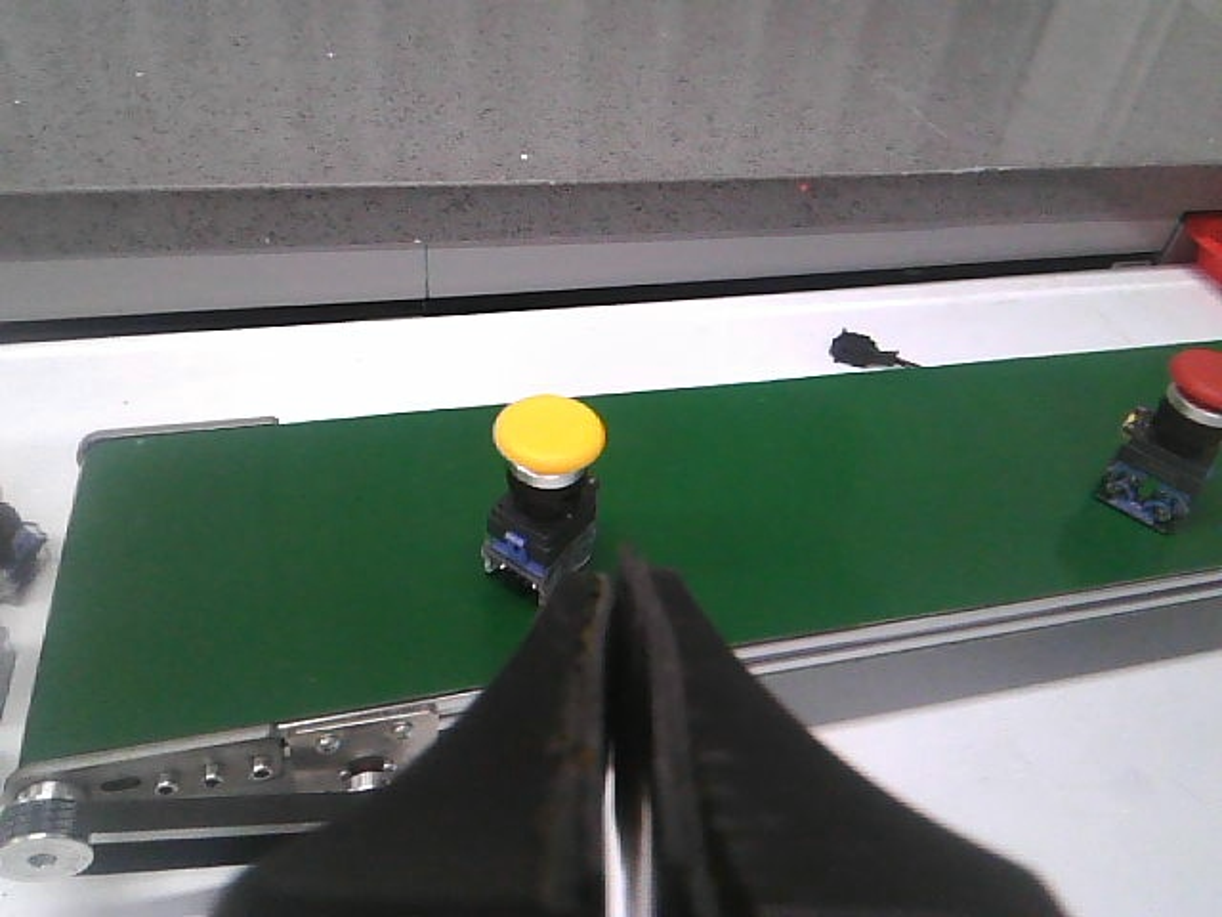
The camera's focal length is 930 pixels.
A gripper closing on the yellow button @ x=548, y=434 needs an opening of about 1.5 in.
